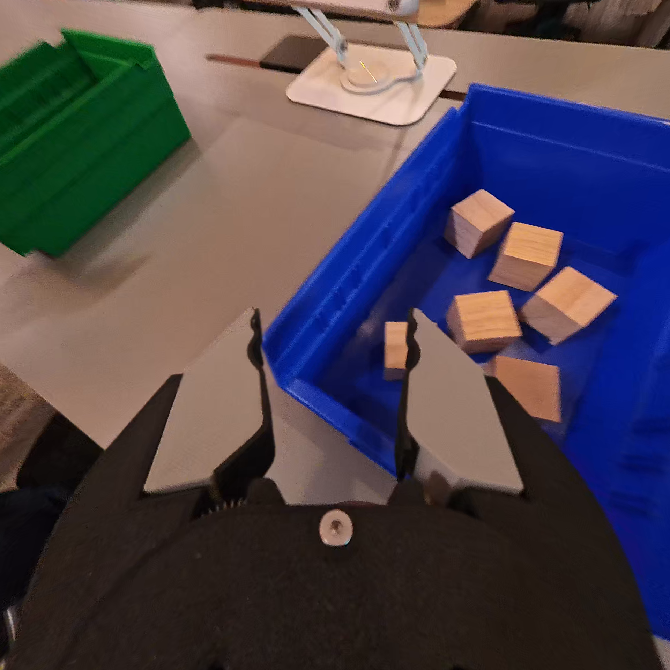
Prompt: What's the length of the vector from the surface at [170, 547] to the surface at [41, 416]? Report lengths in centimeters. Number only.
Response: 161

Prompt: What's the length of the vector from the surface at [85, 266] to the surface at [386, 276]? Report lengths in centimeters. Number only.
Response: 37

Prompt: What's the length of the vector from the surface at [667, 201] to the surface at [48, 139]? Report lengths in centimeters. Number only.
Response: 58

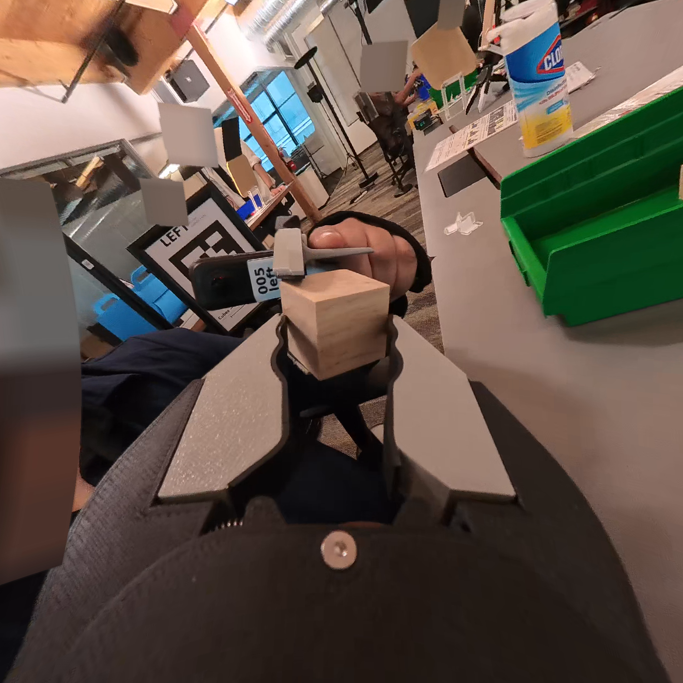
Prompt: What's the length of the vector from the surface at [378, 231] to the surface at [117, 384]? Report lengths in centimeters. Number only.
Response: 32

Prompt: What's the length of the vector from the surface at [229, 32] to the surface at [450, 142]? Report lengths in centimeters. Number only.
Response: 536

Prompt: What's the length of the vector from the surface at [627, 568] to the surface at [464, 607]? Report lengths in centimeters. Number only.
Response: 22

